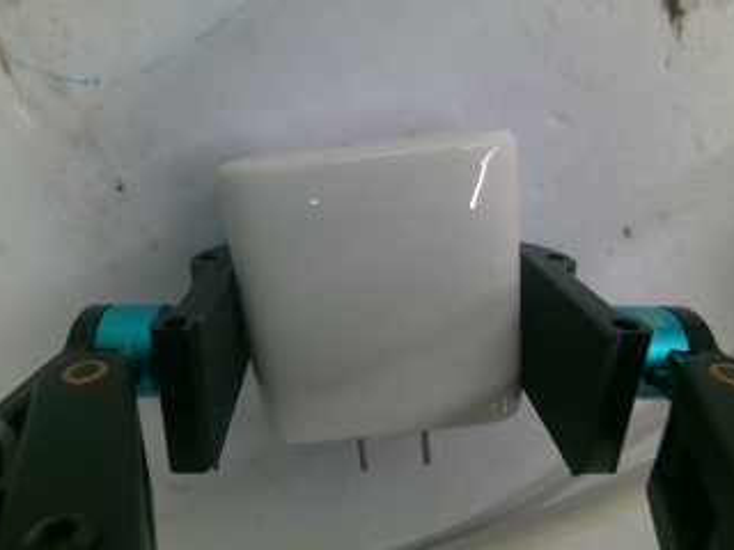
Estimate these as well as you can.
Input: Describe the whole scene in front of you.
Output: My gripper's two black fingers are on either side of a glossy white power adapter, with its two prongs pointing toward the bottom of the view. Behind it is a whitish surface with dark smudges, specks and a faint blue line near the top left. A pale cable-like strip runs along the lower right.
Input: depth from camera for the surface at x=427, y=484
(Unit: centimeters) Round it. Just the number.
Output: 12
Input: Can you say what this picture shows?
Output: Two black gripper fingers are holding a glossy white plug adapter with two metal prongs above a white surface.
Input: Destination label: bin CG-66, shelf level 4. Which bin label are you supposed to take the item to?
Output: The item should go to bin CG-66.
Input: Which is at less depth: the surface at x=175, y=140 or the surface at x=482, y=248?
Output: surface at x=482, y=248
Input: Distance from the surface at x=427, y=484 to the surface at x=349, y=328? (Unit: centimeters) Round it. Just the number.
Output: 7
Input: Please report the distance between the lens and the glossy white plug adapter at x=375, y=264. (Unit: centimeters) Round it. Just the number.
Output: 7
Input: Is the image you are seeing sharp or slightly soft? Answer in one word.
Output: Soft
